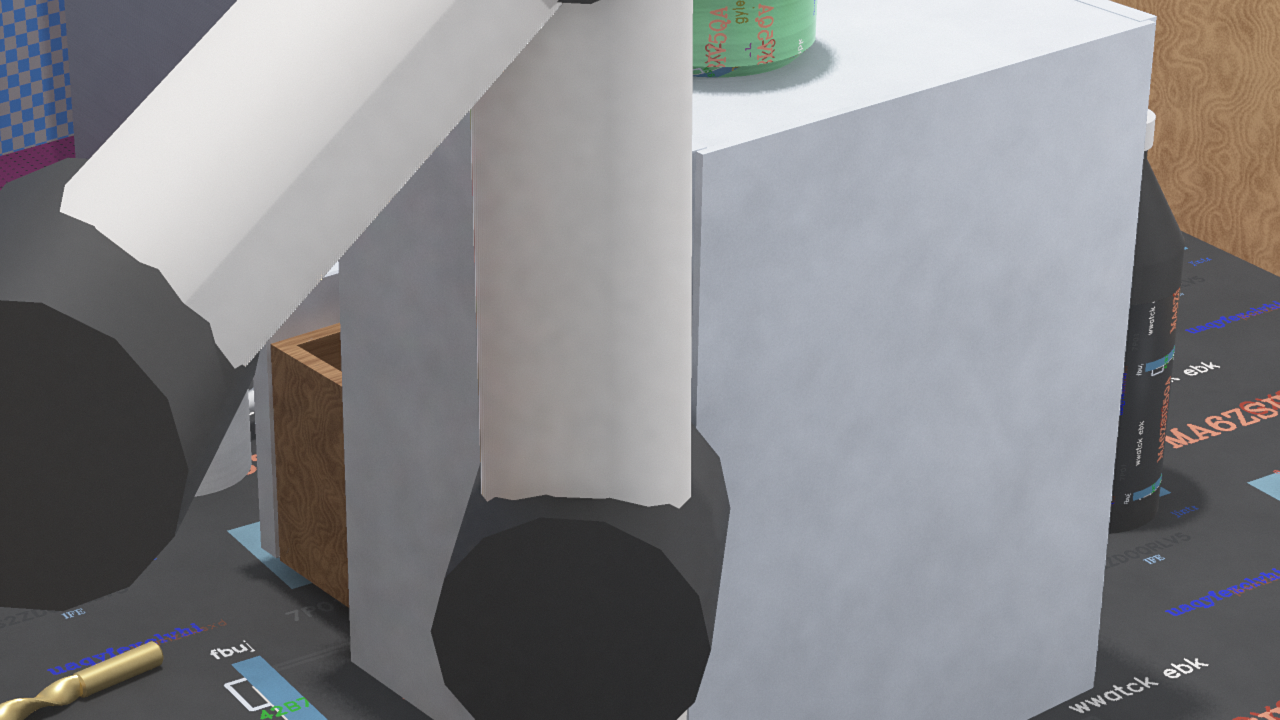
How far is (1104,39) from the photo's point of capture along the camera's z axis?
3.571 ft

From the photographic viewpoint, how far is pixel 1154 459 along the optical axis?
4.426 feet

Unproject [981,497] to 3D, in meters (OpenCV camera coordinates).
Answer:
(0.133, 0.053, 1.134)

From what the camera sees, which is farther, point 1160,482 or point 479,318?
point 1160,482

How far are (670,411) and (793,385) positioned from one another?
124 millimetres

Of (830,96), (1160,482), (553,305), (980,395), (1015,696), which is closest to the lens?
(553,305)

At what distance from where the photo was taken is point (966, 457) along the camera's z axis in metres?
1.12

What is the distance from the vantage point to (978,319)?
1.10 metres

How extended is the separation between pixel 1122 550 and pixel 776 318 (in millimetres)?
375

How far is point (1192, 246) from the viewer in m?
1.67

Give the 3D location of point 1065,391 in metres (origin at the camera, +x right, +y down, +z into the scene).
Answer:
(0.167, 0.012, 1.146)

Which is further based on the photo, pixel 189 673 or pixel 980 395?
pixel 189 673

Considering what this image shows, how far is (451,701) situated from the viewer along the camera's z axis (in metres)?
1.18

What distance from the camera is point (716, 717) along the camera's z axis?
42.32 inches

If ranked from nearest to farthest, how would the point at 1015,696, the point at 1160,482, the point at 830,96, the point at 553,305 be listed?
1. the point at 553,305
2. the point at 830,96
3. the point at 1015,696
4. the point at 1160,482

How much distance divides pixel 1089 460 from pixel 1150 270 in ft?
0.52

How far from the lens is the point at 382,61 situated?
2.599 feet

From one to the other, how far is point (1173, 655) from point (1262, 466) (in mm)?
194

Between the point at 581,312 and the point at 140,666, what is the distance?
0.41 m

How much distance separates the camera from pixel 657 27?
866 mm

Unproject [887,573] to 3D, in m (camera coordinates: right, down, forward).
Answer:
(0.094, 0.081, 1.112)

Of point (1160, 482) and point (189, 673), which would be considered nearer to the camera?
point (189, 673)

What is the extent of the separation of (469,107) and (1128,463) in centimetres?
58.9
